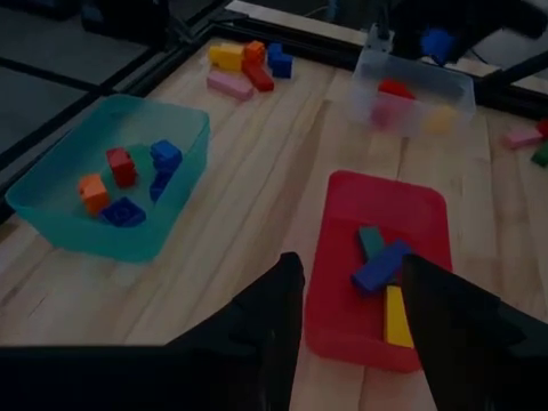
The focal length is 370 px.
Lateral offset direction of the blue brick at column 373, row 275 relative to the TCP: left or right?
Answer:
Right
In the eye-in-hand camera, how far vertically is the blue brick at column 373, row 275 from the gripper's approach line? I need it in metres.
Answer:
0.132 meters down
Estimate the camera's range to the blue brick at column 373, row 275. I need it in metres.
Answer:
0.367 meters
